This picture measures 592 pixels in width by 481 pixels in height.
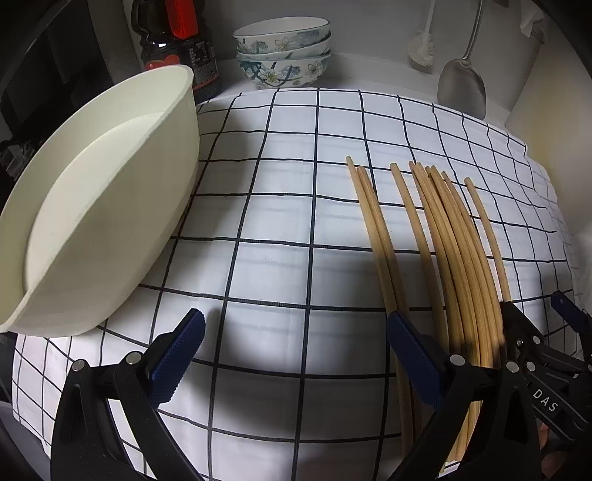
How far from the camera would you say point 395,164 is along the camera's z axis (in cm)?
17.3

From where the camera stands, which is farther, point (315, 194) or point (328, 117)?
point (328, 117)

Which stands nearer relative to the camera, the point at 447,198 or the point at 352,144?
the point at 447,198

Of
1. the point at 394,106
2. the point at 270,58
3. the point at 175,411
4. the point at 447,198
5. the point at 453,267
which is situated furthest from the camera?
the point at 394,106

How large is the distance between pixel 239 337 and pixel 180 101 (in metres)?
0.135

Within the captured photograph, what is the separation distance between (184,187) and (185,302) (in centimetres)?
7.4

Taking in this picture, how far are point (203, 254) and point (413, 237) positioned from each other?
144mm

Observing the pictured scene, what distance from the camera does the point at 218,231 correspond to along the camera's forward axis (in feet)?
0.487

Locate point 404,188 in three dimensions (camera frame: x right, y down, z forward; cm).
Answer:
(8.6, -4.7, 16.3)

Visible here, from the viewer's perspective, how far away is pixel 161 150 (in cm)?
9.2

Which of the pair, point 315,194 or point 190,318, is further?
point 315,194

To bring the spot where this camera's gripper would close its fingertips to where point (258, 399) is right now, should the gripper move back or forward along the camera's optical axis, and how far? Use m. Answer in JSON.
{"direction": "back", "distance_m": 0.030}

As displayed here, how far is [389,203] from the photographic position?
0.522 feet

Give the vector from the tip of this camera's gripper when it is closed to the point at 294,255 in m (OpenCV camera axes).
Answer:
(-0.001, -0.030, 0.010)

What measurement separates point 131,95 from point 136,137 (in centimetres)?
7.5

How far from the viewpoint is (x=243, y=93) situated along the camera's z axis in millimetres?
224

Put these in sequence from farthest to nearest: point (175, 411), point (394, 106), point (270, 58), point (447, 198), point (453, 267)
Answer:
point (394, 106) > point (270, 58) > point (447, 198) > point (453, 267) > point (175, 411)

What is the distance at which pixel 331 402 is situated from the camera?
0.100 m

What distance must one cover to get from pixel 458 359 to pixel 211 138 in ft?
0.803

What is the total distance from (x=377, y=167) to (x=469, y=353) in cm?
16.1

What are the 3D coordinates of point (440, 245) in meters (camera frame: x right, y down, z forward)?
(0.104, -0.001, 0.139)

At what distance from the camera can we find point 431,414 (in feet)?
0.297

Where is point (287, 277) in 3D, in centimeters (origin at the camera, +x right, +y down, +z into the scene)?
(-0.5, 1.8, 13.4)

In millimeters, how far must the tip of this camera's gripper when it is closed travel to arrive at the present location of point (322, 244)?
43

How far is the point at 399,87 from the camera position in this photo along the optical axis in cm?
27.9

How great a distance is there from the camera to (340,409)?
0.321 ft

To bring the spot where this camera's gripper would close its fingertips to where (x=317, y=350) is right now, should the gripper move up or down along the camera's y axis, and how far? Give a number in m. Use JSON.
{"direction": "down", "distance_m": 0.021}
